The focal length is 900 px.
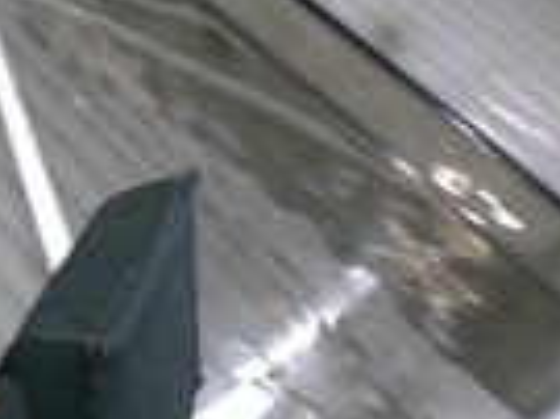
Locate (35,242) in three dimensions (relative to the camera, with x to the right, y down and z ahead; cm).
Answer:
(-6.8, 0.9, 25.3)

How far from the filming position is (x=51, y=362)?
0.232 ft

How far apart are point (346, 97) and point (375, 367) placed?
73 millimetres

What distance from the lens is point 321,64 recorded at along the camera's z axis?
218mm

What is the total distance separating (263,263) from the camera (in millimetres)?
255

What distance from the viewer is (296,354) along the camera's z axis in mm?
239

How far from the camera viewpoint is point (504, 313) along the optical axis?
0.708ft

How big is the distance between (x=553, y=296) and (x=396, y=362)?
0.188ft

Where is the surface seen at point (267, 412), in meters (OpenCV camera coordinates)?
(-0.003, 0.051, 0.229)

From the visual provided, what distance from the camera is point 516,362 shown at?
0.732 feet

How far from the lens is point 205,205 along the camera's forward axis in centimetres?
26.5

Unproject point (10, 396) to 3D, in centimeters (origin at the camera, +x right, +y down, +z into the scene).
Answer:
(-2.0, 1.4, 6.8)

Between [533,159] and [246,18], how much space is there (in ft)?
0.375

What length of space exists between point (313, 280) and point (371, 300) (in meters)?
0.017

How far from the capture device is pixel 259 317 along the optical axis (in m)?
0.245

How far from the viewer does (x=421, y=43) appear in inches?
12.49

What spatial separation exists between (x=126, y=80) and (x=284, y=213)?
0.232 ft
